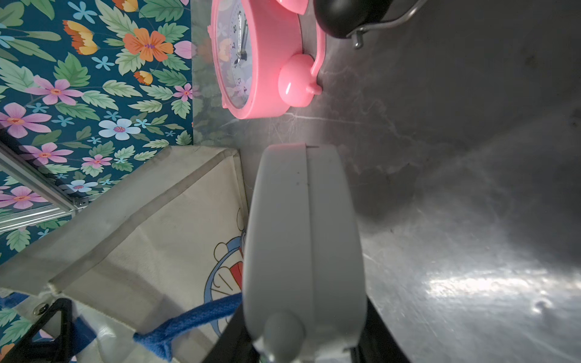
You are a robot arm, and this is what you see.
The distance between the lens and the surface at (499,313) is ten centimetres.
Along the camera's viewing axis, the surface at (189,124) is sixty-six centimetres out.
In this image, the depth of the surface at (407,42) is roughly ten centimetres.
